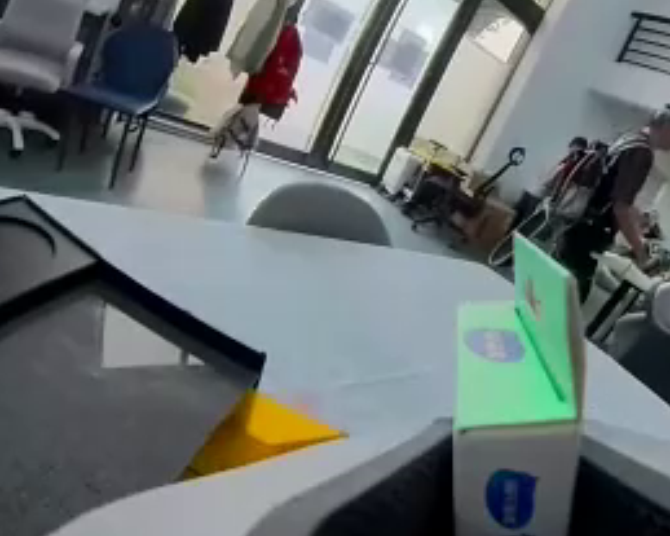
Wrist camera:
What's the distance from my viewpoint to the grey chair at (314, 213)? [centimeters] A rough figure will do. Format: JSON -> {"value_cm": 72}
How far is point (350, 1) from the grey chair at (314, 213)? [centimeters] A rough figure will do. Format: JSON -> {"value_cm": 328}
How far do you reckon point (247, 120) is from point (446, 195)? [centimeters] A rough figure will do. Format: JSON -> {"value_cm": 185}
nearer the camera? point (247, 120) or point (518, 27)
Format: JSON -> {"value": "point (247, 120)"}
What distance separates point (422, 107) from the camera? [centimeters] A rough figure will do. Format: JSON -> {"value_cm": 386}
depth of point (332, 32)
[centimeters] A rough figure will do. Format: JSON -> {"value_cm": 325}
